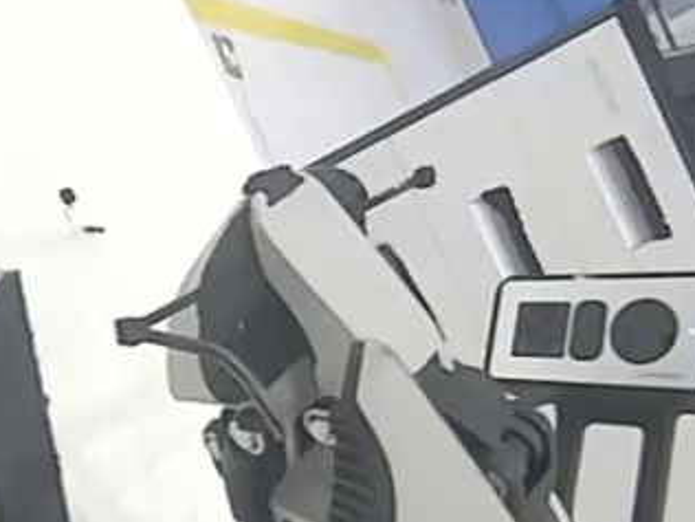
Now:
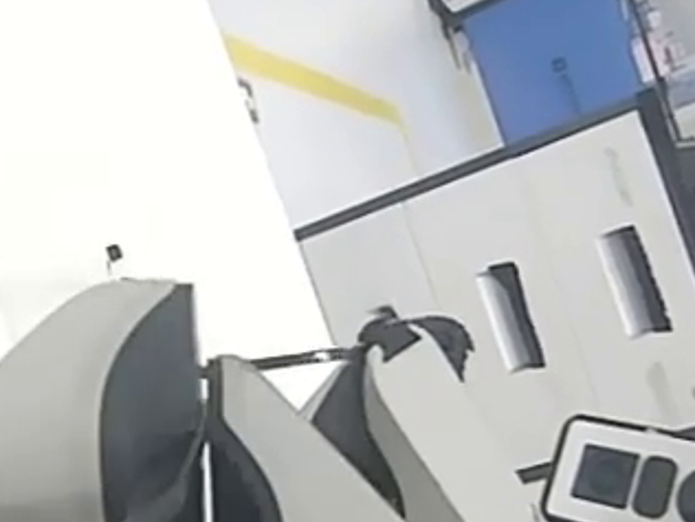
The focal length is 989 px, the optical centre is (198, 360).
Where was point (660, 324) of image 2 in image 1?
[659, 232]
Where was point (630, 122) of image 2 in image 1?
[610, 29]
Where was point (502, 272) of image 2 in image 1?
[496, 197]
